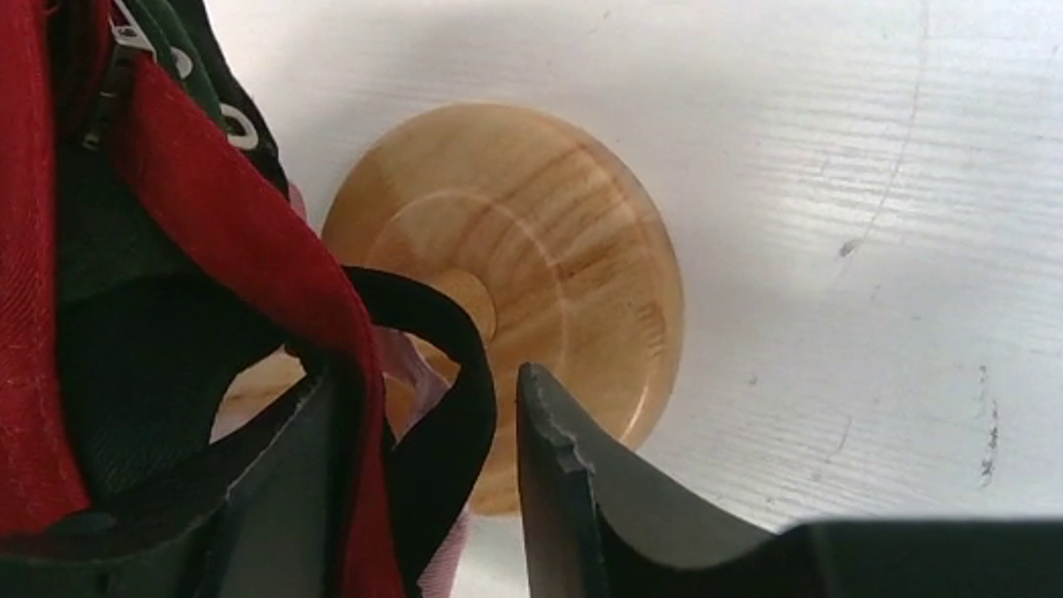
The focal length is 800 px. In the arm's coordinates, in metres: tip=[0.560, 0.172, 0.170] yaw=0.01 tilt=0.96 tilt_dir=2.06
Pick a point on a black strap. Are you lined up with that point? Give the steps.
Black strap: at (405, 300)
Where the gripper would land if lowered straight down: (677, 320)
Error right in the image: about -0.019 m
Error up in the image: about 0.013 m
Image right, in the arm's axes = (cos(yaw), sin(yaw)) = (cos(0.01), sin(0.01)) = (1.000, 0.010)
Image up, in the arm's axes = (-sin(yaw), cos(yaw)) = (-0.010, 1.000)
Move = error right * image right + error up * image up = -0.019 * (1.000, 0.010) + 0.013 * (-0.010, 1.000) = (-0.019, 0.013) m
Goal = tip + move = (0.560, 0.172) + (-0.019, 0.013) = (0.541, 0.185) m
Length of the move = sqrt((-0.019)^2 + 0.013^2) = 0.023 m
Lined up (within 0.02 m)? 0.023 >= 0.02, so no
